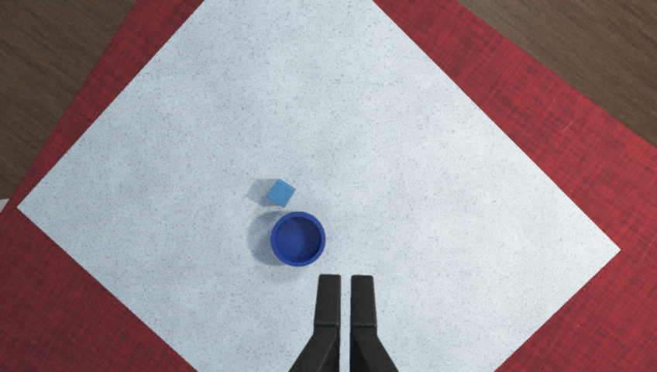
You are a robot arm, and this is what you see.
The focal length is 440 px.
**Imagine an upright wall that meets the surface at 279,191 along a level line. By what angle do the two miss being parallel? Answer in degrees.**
Roughly 90°

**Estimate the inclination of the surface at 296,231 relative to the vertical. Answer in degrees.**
Roughly 90°

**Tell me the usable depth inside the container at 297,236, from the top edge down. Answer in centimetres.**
Roughly 1.8 cm

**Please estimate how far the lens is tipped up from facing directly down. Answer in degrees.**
Roughly 5°

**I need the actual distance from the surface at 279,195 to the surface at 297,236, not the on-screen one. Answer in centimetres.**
Roughly 5.5 cm

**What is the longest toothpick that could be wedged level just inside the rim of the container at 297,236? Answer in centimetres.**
Roughly 5.2 cm

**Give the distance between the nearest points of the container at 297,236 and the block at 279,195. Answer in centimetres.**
Roughly 0.8 cm

